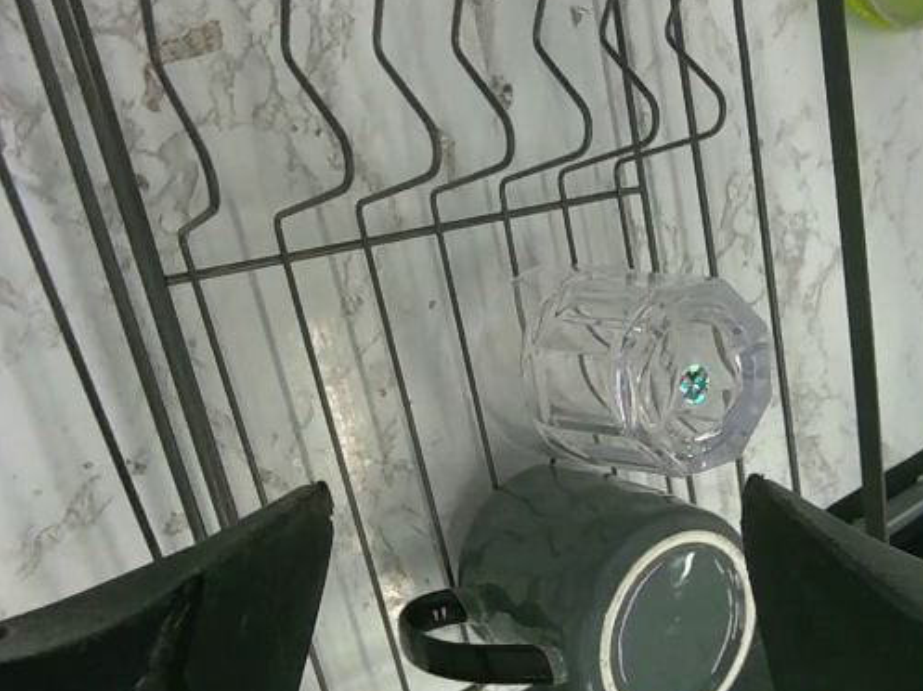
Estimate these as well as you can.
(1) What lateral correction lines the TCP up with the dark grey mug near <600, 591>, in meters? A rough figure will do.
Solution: 0.02 meters right or so.
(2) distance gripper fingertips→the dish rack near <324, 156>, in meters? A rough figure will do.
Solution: Distance is 0.19 meters.
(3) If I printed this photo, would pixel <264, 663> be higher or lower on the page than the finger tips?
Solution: In the photo, pixel <264, 663> appears lower than the finger tips.
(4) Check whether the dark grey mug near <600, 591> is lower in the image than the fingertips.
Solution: Yes.
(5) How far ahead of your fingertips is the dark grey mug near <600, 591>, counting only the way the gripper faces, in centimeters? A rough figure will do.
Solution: It's 2 centimeters.
